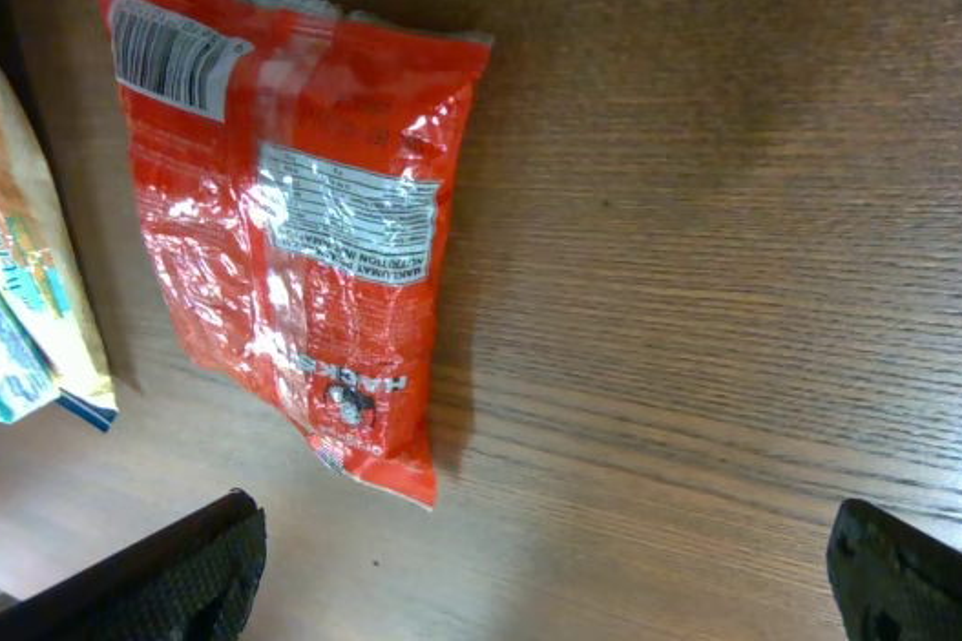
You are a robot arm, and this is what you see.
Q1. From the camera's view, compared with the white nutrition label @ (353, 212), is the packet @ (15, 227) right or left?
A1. Left

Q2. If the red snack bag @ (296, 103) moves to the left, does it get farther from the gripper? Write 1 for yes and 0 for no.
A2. 1

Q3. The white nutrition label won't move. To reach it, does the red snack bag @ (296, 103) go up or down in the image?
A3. Down

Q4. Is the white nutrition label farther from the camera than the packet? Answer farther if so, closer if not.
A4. Closer

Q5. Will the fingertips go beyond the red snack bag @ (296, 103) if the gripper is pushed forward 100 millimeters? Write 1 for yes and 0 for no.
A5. 1

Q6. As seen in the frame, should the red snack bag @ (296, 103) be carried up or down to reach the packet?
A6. Down

